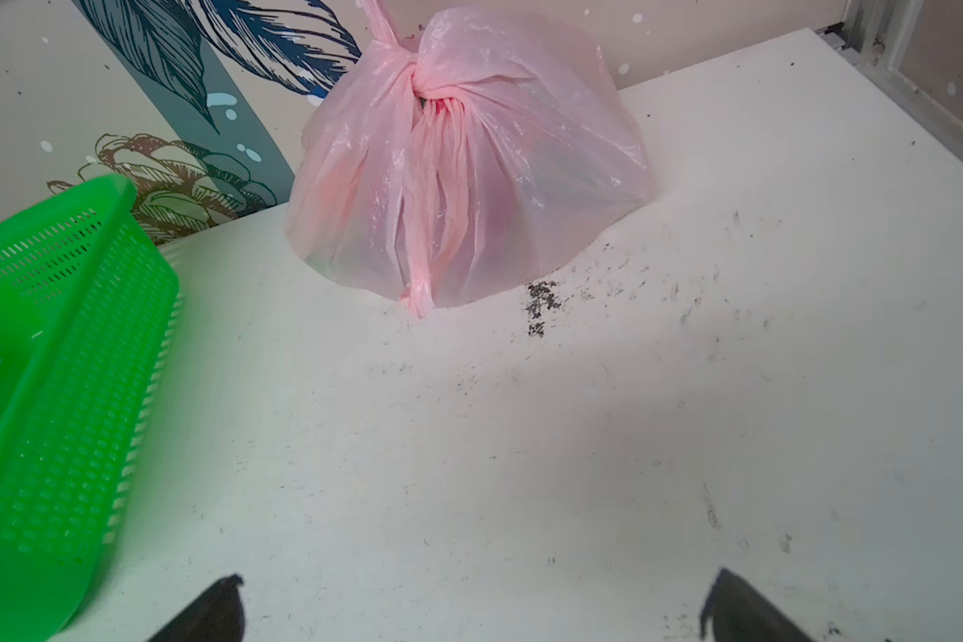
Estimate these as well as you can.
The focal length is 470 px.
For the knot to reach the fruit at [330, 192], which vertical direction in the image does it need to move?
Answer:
down
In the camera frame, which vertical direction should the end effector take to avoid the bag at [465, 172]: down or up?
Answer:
down
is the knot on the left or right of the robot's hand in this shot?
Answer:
left
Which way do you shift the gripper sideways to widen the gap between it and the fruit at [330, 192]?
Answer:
right
